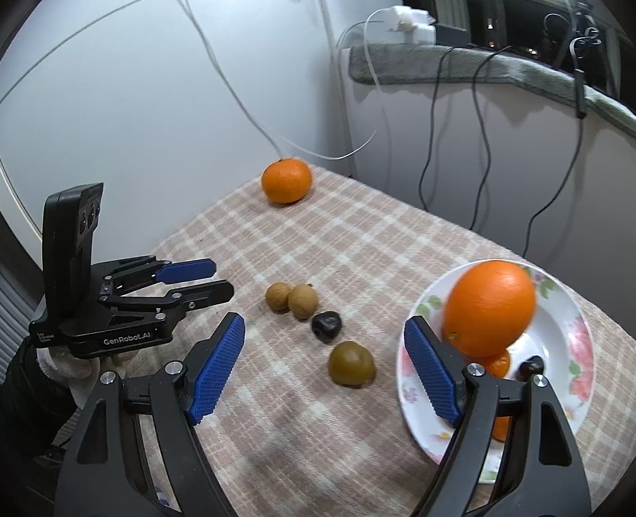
The image puts the point at [236, 273] at a depth of 0.275 m.
Of the two, the point at [383, 255] and the point at [445, 134], the one nearest the camera is the point at [383, 255].
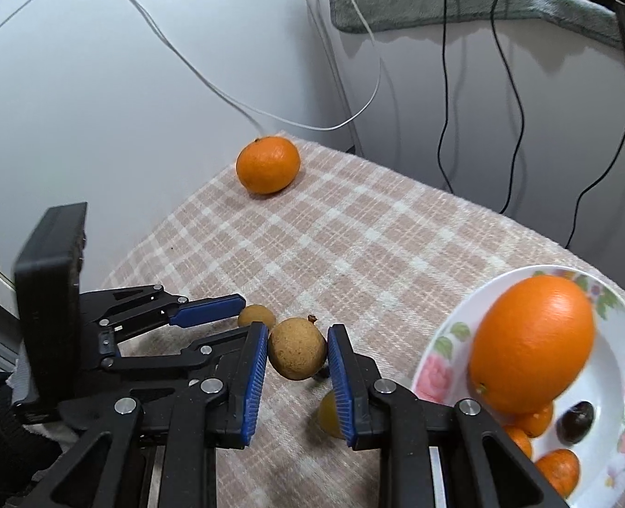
The image puts the brown fruit at [297, 347] at a depth of 0.110 m.
Of the two, the point at [341, 45] and the point at [308, 196], the one nearest the camera is the point at [308, 196].
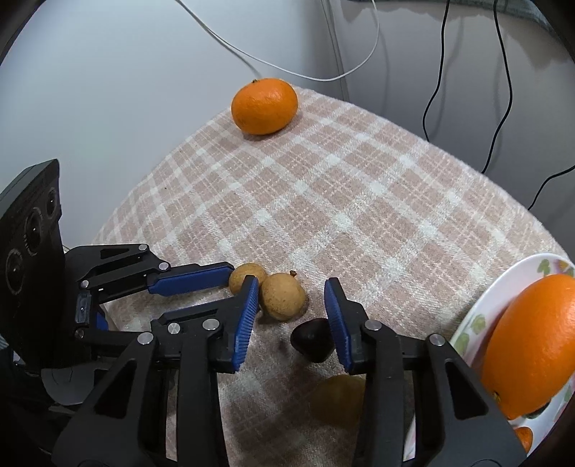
The image puts the dark fruit at [312, 340] at a depth of 0.103 m.
Of the two, the point at [165, 180] and the point at [311, 305], the one nearest the camera is the point at [311, 305].
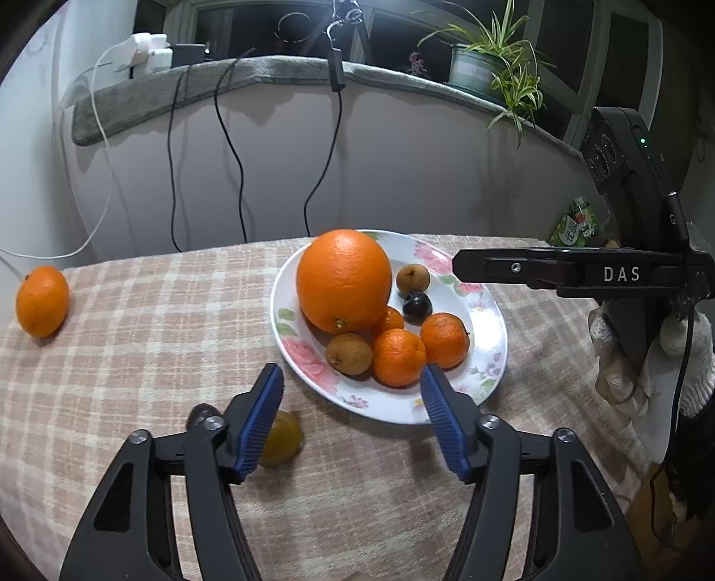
The image puts the yellow-green fruit at [280, 439] at a depth of 0.126 m.
